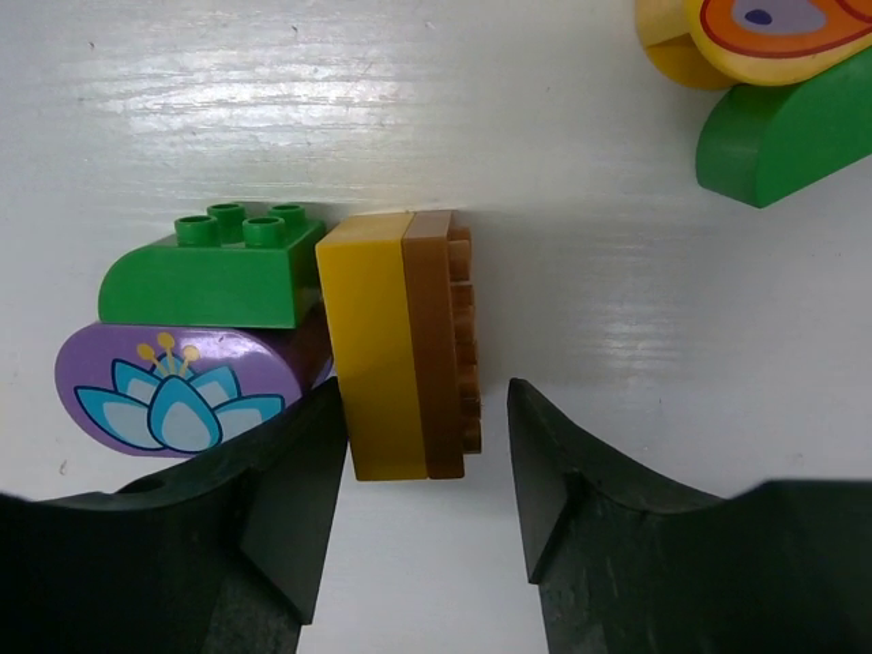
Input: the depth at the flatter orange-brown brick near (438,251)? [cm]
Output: 11.3 centimetres
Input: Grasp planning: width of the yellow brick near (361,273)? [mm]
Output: 18 millimetres
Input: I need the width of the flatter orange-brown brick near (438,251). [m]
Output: 0.015 metres
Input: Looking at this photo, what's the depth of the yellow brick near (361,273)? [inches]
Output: 4.6 inches
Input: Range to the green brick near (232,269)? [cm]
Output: 11.8 centimetres
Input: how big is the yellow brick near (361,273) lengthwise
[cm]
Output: 6.6 centimetres
